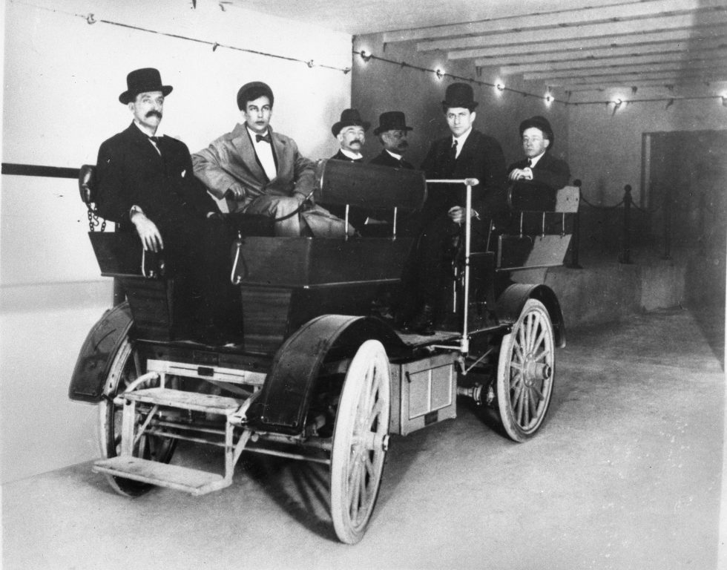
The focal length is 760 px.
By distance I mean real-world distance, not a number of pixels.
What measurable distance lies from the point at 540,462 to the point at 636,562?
1.22 metres

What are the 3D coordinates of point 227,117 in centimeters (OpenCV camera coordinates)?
(-96, -117, 535)

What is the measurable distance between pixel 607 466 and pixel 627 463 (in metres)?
0.14

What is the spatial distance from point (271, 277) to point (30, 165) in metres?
1.59

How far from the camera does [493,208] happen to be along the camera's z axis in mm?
4379

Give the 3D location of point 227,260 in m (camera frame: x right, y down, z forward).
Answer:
(-0.65, -0.12, 3.64)

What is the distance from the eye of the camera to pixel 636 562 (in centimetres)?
313

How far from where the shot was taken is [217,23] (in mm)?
5297

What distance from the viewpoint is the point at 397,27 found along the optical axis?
6312mm

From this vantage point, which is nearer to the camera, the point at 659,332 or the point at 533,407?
the point at 533,407

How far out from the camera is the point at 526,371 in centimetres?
473

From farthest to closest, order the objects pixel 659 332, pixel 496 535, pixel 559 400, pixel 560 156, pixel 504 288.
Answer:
1. pixel 560 156
2. pixel 659 332
3. pixel 559 400
4. pixel 504 288
5. pixel 496 535

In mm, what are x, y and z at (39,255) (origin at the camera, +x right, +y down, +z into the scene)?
(-1788, -162, 4207)

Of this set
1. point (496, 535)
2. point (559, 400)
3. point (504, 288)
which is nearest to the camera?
point (496, 535)

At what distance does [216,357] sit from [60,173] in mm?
1332

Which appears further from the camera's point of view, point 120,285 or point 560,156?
point 560,156

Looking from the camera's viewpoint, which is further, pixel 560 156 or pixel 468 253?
pixel 560 156

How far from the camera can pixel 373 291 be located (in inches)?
149

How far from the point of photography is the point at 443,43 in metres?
6.92

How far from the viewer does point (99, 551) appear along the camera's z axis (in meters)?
3.23

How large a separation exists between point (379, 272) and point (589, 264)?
6.54 meters

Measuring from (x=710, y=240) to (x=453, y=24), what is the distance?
733 centimetres

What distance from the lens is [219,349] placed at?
3424 millimetres
